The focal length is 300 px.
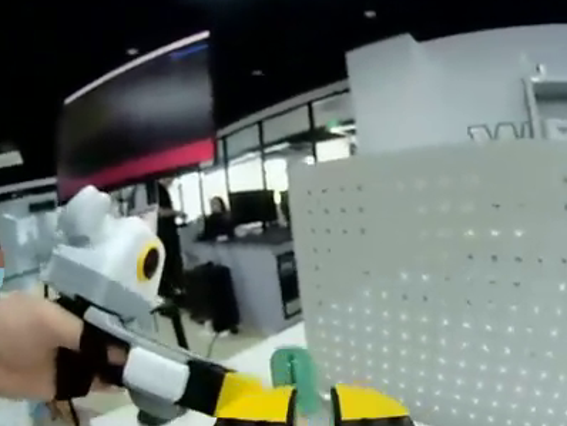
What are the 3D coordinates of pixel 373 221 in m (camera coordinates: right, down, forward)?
(0.104, 0.009, 0.338)

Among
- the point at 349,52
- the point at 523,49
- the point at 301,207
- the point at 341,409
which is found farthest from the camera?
the point at 349,52

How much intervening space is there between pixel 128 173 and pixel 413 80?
263.7 centimetres

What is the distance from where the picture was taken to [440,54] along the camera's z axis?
2286mm

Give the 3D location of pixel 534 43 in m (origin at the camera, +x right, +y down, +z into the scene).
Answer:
(2.116, -1.606, 1.638)

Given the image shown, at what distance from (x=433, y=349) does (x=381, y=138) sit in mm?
2675

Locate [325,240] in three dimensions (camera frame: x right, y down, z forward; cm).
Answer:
(5.5, 3.5, 39.3)

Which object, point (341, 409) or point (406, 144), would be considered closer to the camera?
point (341, 409)

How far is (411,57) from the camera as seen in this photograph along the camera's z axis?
8.013 ft

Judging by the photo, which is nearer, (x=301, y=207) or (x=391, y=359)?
(x=391, y=359)

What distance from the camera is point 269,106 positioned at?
14.598 ft

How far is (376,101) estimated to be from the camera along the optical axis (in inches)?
106.39

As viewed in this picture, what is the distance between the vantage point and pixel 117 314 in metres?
0.161

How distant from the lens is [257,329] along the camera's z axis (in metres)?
2.598

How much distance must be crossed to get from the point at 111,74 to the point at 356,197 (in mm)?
783

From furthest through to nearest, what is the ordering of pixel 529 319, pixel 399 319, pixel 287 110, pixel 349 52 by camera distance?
pixel 287 110, pixel 349 52, pixel 399 319, pixel 529 319

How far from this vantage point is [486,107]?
6.863 ft

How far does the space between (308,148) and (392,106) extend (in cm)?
168.7

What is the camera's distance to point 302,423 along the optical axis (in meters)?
0.371

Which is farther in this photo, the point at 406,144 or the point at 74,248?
the point at 406,144

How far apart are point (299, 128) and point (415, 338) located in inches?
163.31

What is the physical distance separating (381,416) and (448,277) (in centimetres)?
25.0

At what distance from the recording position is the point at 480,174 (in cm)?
24.6
